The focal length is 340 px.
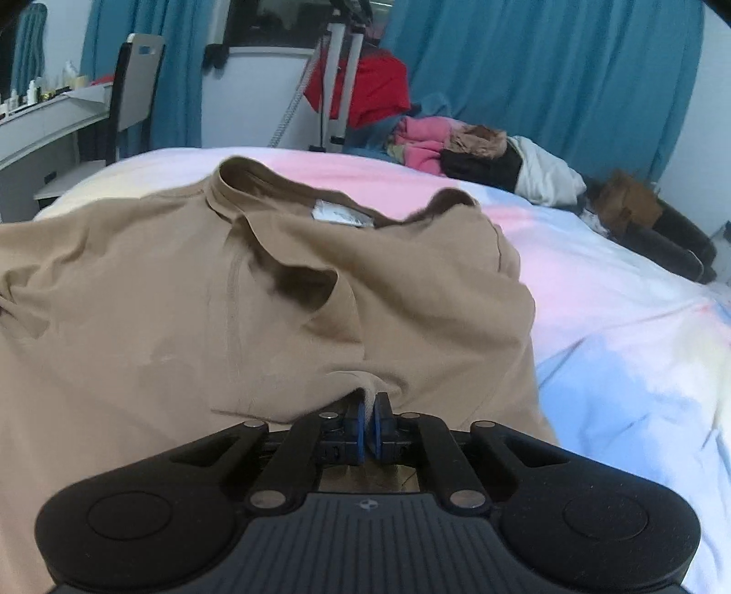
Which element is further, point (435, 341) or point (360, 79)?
point (360, 79)

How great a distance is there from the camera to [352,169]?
0.381 meters

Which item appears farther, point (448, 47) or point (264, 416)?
point (448, 47)

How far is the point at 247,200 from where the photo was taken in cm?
27.1

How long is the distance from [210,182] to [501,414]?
11.80 inches

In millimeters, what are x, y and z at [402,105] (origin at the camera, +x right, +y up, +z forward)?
(113, 712, 970)

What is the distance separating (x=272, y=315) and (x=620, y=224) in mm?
1625

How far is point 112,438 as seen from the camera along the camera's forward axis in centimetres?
12.4

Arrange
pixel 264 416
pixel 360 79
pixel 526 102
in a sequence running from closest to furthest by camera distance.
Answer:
pixel 264 416
pixel 360 79
pixel 526 102

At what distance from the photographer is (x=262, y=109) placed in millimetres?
1264

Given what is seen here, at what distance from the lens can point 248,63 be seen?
1125 millimetres

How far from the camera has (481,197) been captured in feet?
1.342

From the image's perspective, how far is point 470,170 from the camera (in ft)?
3.262

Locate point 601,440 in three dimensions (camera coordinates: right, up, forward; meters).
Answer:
(0.174, -0.090, 0.200)

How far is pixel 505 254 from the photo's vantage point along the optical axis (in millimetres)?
239

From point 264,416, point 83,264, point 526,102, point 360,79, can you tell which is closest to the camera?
point 264,416

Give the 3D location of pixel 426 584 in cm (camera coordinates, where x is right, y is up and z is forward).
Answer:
(0.9, -4.2, 4.1)

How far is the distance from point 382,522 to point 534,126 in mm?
1692

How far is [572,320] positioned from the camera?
28.8 cm

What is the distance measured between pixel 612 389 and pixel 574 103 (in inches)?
62.55

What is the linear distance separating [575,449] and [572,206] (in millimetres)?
1010

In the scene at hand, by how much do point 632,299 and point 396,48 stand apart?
1271 mm

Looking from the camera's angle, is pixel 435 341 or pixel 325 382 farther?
pixel 435 341
